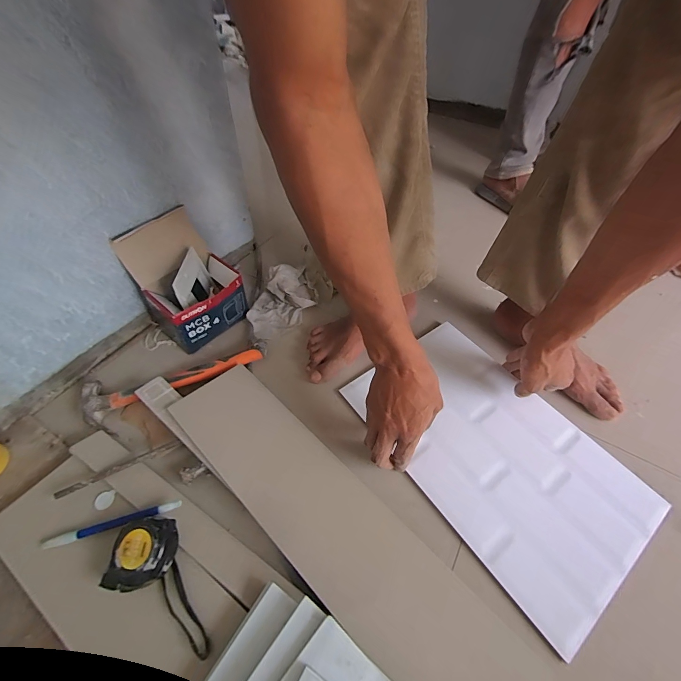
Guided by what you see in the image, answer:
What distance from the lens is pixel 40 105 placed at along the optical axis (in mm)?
393

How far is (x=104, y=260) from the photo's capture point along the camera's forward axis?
516 millimetres

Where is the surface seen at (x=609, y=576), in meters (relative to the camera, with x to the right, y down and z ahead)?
(0.315, 0.275, 0.402)

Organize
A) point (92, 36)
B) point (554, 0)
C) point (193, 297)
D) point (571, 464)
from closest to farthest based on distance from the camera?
point (92, 36) → point (571, 464) → point (193, 297) → point (554, 0)

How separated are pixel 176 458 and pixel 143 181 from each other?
397 mm

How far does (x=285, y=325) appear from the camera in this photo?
0.65 meters

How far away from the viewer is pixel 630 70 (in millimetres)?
341

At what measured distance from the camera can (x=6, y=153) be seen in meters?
0.39

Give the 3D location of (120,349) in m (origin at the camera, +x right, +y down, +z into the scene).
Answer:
(-0.369, 0.014, 0.604)

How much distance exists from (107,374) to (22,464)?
151 millimetres

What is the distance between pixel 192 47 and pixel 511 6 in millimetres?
1173

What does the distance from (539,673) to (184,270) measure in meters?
0.67

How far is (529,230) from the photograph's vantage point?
1.645ft

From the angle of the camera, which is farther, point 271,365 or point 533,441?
point 271,365

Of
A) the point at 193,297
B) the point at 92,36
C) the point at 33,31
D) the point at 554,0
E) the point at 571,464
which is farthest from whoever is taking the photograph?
the point at 554,0

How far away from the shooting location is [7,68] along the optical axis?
36.1 centimetres

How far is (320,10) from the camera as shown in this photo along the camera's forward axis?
0.645 feet

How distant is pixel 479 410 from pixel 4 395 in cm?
66.3

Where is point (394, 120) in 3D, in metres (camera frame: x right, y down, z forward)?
(0.061, -0.250, 0.390)

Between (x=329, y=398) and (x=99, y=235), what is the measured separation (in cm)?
40.2

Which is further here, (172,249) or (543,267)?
(172,249)

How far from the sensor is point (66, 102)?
408mm

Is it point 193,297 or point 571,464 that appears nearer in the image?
point 571,464
